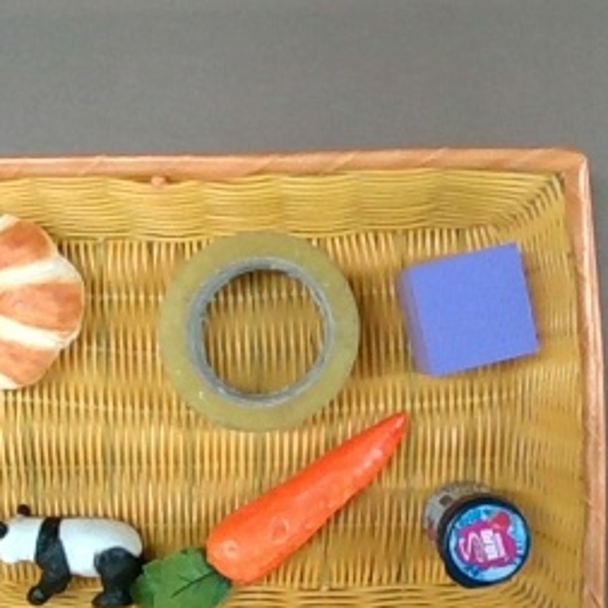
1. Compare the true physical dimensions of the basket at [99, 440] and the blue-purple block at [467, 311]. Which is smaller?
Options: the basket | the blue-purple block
the blue-purple block
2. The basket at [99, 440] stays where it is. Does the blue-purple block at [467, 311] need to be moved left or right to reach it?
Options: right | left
left
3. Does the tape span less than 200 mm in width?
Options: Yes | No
Yes
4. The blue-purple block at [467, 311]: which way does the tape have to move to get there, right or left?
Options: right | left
right
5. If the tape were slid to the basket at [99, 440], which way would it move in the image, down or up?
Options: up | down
down
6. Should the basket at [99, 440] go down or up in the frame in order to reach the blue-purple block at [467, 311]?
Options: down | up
up
